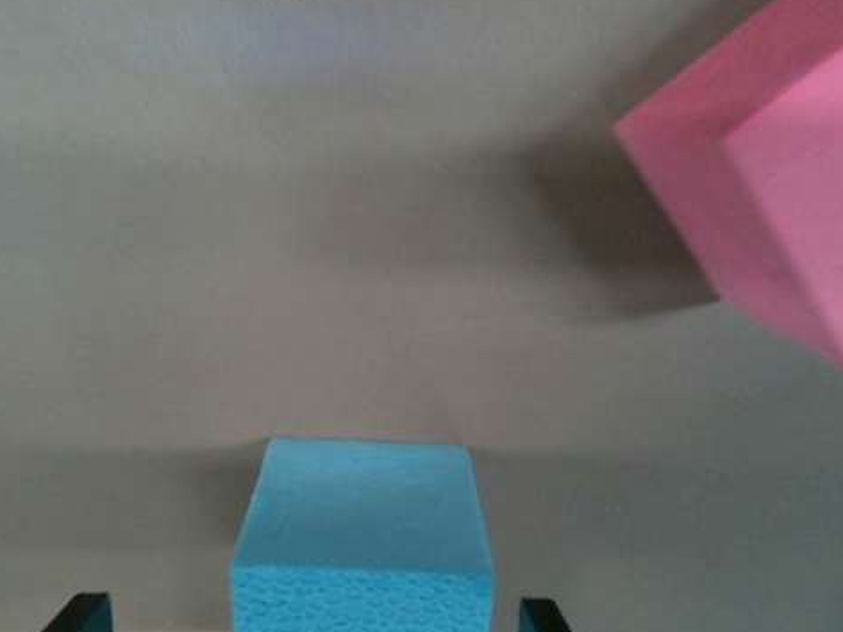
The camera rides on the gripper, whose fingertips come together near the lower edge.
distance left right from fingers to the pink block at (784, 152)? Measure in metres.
Right 0.086 m.

